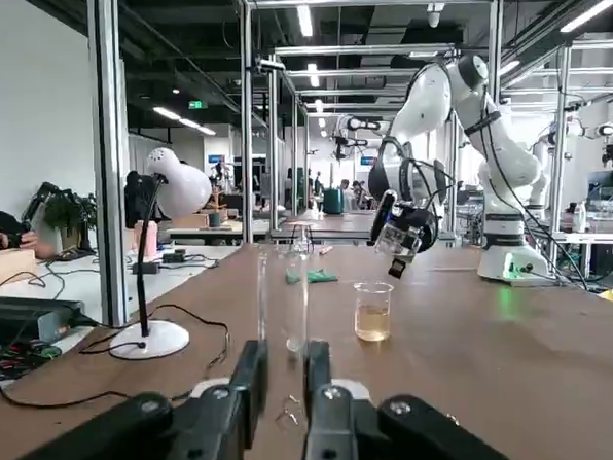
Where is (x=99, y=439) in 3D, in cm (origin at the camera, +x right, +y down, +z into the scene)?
(-4.7, 4.8, 9.0)

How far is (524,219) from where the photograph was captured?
122.3 centimetres

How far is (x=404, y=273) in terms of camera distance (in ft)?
4.408

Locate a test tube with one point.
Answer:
[284, 293]

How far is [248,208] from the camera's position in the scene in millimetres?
2127

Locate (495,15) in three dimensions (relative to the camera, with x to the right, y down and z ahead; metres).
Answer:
(0.861, -0.978, 1.805)

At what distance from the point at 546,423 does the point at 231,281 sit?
3.019 feet

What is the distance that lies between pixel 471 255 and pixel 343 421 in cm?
171.9

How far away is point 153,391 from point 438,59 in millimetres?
1064

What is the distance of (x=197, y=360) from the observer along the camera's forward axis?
2.192 feet

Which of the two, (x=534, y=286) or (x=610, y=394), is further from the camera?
(x=534, y=286)

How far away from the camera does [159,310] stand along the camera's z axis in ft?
3.092

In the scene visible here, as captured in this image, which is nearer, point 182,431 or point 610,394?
point 182,431

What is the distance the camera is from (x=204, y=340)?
762 mm

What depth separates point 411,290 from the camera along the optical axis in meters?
1.116

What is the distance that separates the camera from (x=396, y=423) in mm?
97

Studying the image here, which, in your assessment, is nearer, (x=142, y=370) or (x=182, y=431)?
(x=182, y=431)

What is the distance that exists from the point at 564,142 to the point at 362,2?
186.5 centimetres
